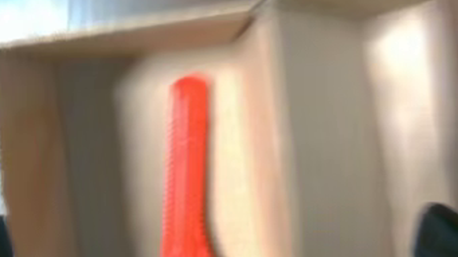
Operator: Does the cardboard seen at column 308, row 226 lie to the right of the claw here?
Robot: yep
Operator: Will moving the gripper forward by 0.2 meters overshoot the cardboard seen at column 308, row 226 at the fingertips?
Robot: yep
